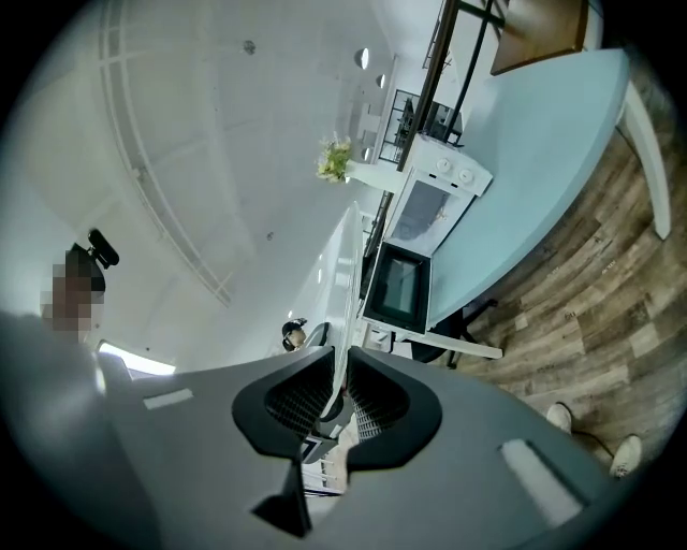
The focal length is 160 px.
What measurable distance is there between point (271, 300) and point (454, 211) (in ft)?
12.073

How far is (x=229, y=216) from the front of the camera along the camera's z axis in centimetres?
250.8

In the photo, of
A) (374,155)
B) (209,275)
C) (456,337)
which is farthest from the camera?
(374,155)

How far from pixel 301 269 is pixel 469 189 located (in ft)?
12.493

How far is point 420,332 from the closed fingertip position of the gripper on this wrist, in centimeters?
51.4

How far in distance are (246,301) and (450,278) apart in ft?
12.392

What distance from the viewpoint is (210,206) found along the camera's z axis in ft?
6.850

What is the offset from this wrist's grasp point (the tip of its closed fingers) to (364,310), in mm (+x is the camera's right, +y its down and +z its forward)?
(75, 86, 428)

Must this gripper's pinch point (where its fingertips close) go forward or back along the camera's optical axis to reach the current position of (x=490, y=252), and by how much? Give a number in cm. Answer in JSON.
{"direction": "forward", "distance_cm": 22.4}

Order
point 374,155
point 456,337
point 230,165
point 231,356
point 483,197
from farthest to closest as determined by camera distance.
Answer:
point 374,155
point 231,356
point 230,165
point 456,337
point 483,197

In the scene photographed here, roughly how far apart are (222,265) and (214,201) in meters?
1.209

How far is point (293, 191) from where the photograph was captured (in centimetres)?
385.2

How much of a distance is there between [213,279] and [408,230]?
3283mm

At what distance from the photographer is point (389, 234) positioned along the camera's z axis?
0.665 m

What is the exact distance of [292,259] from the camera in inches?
154.10

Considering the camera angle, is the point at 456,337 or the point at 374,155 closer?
the point at 456,337

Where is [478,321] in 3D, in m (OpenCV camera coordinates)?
(1.016, 0.394, 0.995)

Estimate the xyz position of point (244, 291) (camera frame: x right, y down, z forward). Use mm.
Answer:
(-2213, 483, 3244)

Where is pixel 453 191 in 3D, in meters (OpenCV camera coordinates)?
(0.359, -0.257, 0.444)

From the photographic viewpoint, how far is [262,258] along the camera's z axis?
3547 mm

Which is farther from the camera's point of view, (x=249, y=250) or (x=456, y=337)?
(x=249, y=250)

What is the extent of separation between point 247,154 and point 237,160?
0.789ft

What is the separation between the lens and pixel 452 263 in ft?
1.660

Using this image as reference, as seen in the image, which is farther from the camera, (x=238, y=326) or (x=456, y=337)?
(x=238, y=326)

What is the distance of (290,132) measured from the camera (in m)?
2.884

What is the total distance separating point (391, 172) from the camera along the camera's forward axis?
578 mm

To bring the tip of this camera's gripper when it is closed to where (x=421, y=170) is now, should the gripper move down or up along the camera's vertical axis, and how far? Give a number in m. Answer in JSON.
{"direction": "up", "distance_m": 0.365}
